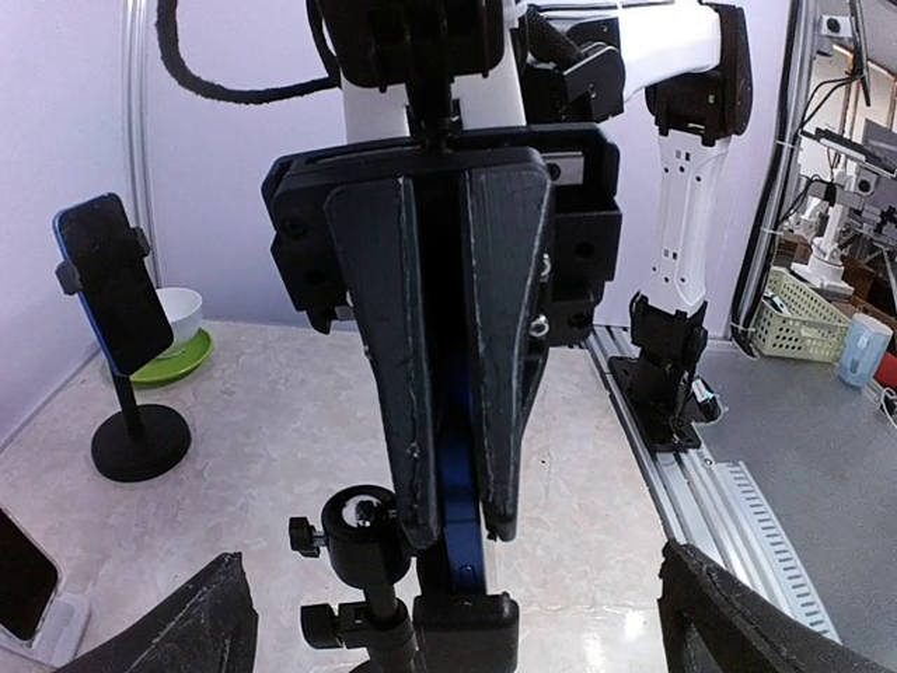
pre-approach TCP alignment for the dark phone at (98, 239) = 28.2 cm to the left, 1.6 cm up
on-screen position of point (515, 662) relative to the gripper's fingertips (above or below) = below
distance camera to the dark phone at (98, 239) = 32.4 cm
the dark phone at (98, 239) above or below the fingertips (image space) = above
